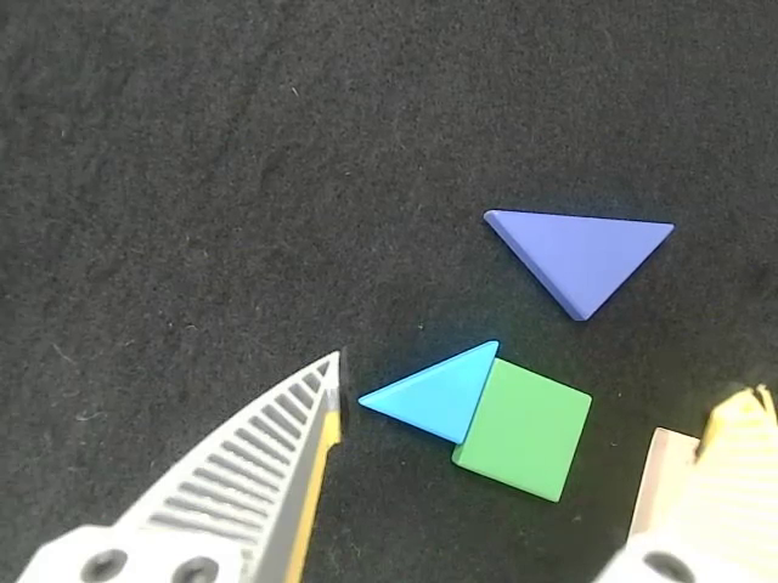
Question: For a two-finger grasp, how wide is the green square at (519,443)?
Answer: 0.034 m

